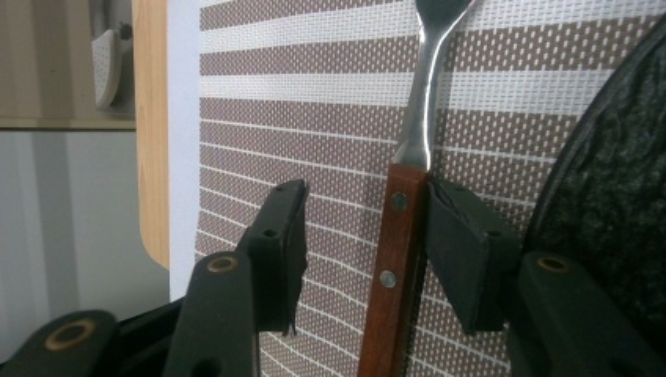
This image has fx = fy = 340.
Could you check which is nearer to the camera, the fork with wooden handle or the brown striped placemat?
fork with wooden handle
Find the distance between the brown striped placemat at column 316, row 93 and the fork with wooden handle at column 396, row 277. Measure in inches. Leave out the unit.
3.0
